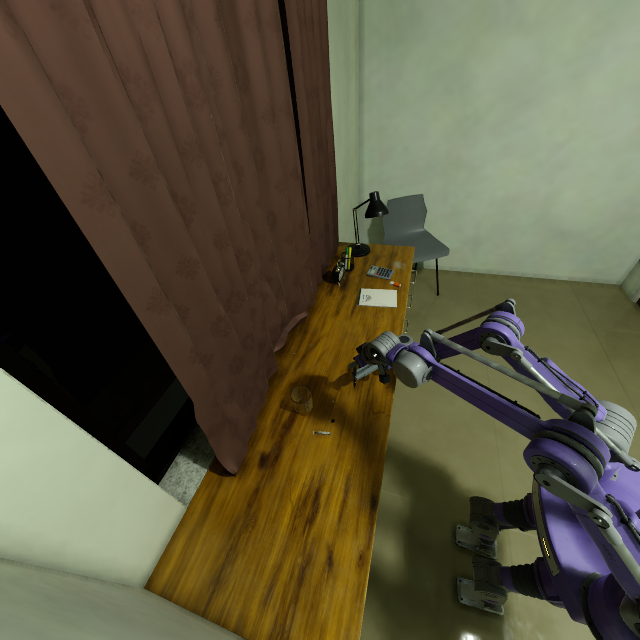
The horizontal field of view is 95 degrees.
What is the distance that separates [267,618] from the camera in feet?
2.380

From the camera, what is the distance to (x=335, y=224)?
183.7 centimetres

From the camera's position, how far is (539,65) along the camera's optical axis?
188.6 cm

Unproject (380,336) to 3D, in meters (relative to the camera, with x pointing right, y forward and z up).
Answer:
(0.165, 0.789, -0.045)

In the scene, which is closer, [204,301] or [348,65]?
[204,301]

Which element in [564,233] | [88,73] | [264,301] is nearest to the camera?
[88,73]

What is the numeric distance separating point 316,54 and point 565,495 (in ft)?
5.440

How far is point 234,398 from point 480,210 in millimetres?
2635

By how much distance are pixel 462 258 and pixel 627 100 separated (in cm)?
141.8

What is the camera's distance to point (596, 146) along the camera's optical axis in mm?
2063

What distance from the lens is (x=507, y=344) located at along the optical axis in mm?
756

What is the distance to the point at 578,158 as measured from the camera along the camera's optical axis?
2135 millimetres

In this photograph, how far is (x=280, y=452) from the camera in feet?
3.370

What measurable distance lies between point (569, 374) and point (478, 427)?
82.7 cm

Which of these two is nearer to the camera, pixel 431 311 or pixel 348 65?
pixel 348 65

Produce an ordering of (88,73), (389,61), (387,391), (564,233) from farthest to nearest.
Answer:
(564,233) → (389,61) → (387,391) → (88,73)

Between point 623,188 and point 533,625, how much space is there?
9.233 feet

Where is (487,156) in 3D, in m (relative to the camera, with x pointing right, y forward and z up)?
(1.320, 2.287, 1.288)

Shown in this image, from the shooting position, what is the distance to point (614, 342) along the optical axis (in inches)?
85.45

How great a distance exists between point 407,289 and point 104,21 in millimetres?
1477

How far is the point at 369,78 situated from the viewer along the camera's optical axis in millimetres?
2181

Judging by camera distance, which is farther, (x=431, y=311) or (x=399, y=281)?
(x=431, y=311)

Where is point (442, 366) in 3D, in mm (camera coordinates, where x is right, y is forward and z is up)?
(285, 676, -108)
